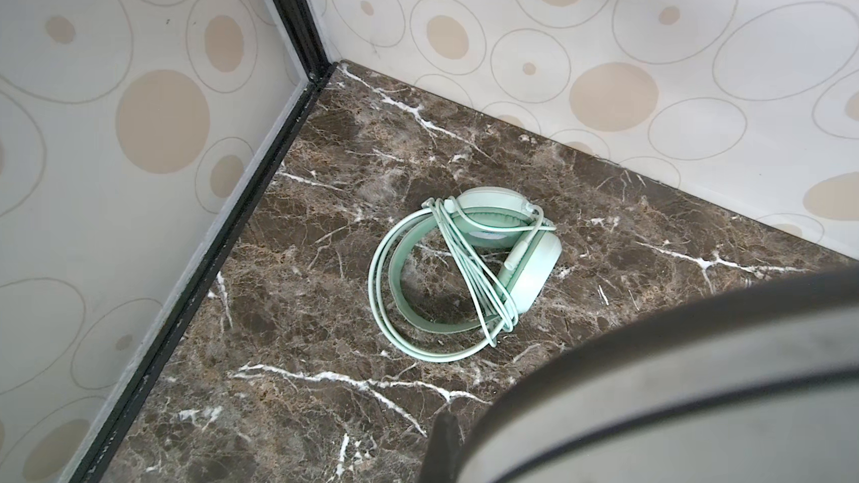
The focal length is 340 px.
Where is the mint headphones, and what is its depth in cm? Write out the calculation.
Position in the image: (488, 218)
Endpoints: (395, 346), (521, 195)
Size in the image = sqrt((521 - 395)^2 + (346 - 195)^2) = 197 px
True size ≈ 22.3 cm
Depth = focal length * true size / size in the image = 340 * 22.3 / 197 = 38.5 cm
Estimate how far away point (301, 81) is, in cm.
53.2
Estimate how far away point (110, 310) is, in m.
0.372
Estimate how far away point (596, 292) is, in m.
0.458
